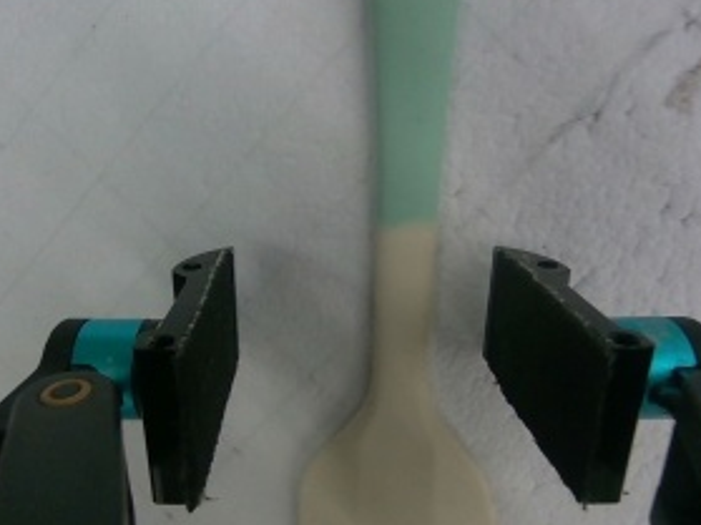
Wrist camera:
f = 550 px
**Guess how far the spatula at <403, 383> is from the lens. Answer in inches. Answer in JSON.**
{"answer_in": 4.4}

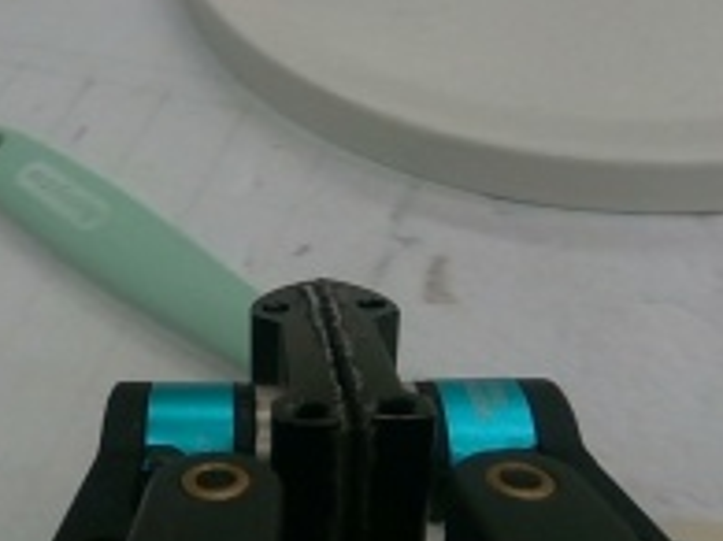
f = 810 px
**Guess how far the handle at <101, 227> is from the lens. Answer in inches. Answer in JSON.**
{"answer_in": 5.8}

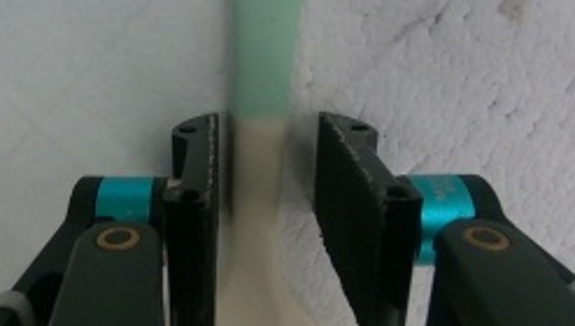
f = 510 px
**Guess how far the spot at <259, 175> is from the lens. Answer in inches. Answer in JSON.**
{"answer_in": 4.2}

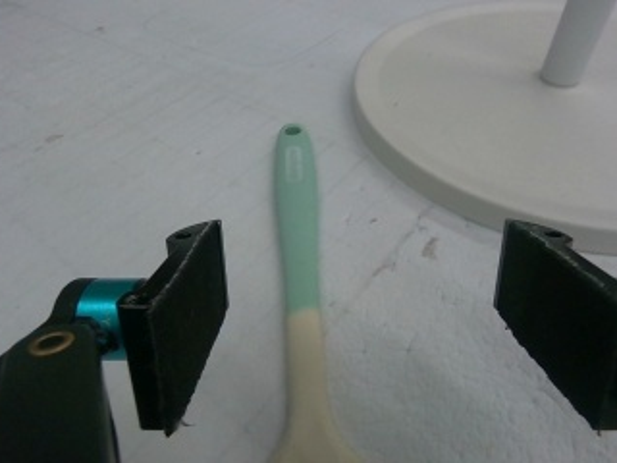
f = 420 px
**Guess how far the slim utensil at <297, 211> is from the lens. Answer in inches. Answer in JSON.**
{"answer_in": 6.7}

